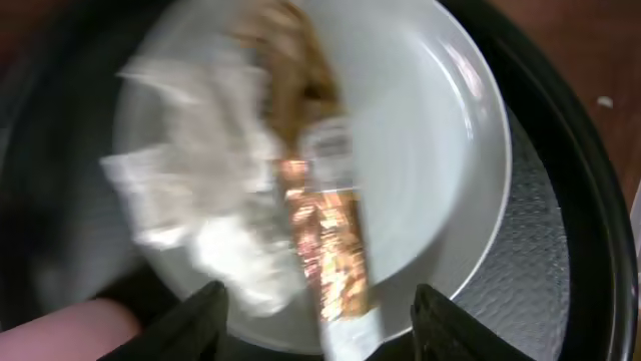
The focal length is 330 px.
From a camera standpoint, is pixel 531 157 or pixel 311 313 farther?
pixel 311 313

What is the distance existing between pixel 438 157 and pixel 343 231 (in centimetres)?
6.5

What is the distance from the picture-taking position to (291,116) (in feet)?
0.49

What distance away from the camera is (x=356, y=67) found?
6.81 inches

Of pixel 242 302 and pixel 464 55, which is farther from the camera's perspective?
pixel 242 302

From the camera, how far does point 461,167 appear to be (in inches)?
6.54

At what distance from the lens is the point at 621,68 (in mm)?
155

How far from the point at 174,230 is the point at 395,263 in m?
0.13

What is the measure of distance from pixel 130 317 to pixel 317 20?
0.728ft

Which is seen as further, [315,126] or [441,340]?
[315,126]

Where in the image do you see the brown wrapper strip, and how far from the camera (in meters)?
(326, 241), 0.151 meters

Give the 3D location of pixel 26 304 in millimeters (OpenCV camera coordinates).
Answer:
(-206, 89, 229)

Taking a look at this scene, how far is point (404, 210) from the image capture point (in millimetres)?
178

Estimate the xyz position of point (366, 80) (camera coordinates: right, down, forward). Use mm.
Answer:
(26, -52, 173)

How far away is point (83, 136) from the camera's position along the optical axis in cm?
21.9

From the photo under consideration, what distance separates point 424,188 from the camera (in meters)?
0.17

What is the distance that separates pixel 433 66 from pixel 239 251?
148 millimetres

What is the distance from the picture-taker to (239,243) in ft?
0.65

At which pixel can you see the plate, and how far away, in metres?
[440, 150], 0.168 metres
